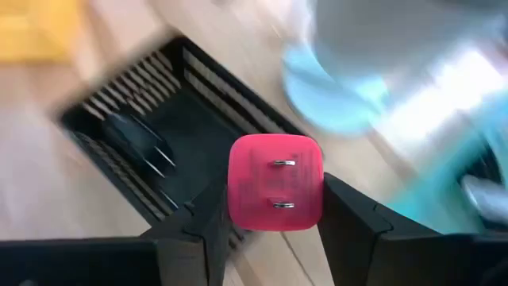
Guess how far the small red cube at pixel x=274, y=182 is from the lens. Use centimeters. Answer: About 9.0 cm from the camera.
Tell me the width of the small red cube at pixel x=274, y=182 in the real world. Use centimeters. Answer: It measures about 3.3 cm.
